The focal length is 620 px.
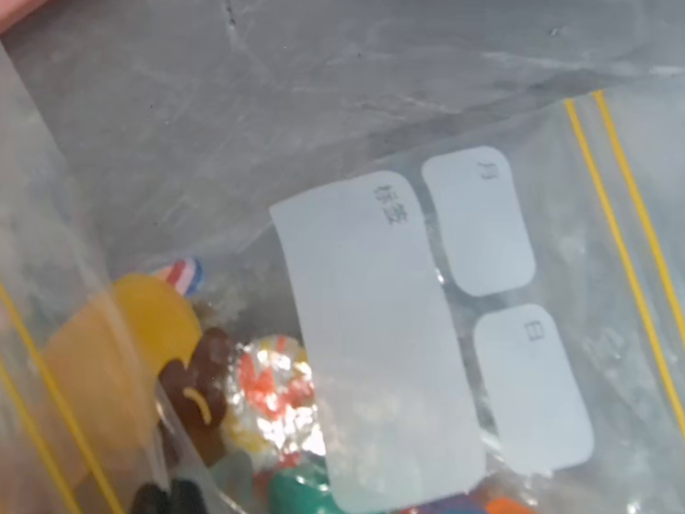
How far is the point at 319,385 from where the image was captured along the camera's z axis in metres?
0.117

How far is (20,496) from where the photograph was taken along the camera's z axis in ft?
0.308

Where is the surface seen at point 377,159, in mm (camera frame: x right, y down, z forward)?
(7, -21, 146)

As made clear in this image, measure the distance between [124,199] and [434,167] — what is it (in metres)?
0.066

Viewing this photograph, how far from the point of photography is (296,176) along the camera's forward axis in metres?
0.143

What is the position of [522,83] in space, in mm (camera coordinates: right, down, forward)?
(39, -38, 155)

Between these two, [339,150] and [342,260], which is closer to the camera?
[342,260]

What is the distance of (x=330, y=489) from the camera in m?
0.117

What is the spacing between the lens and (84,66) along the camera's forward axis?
0.132 meters

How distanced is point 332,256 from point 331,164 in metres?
0.032

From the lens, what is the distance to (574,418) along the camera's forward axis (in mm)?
134

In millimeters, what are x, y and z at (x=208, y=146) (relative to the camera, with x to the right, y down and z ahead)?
(-31, -24, 138)

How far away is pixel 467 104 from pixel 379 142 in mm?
22

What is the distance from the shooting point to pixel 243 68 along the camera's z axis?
5.53 inches

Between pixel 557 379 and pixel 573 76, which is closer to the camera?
pixel 557 379

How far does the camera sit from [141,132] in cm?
13.5

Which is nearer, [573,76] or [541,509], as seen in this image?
[541,509]

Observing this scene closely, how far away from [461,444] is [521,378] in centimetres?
1.7

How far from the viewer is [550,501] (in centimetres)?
13.5

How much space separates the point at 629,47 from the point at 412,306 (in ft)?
0.277

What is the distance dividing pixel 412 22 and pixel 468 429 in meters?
0.083
